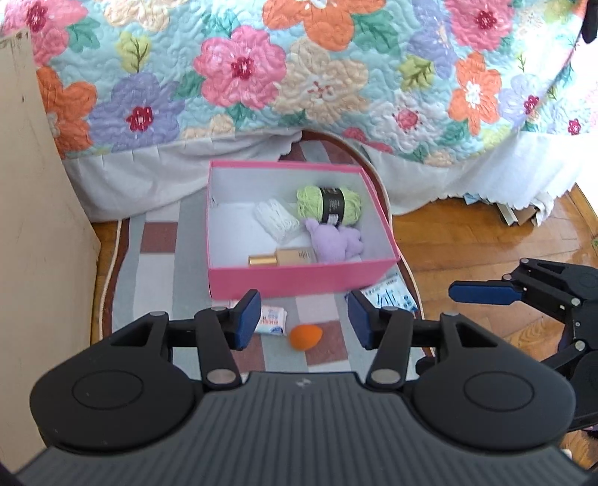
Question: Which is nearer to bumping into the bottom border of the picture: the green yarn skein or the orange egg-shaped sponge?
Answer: the orange egg-shaped sponge

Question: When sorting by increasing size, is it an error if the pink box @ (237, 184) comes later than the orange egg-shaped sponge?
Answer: no

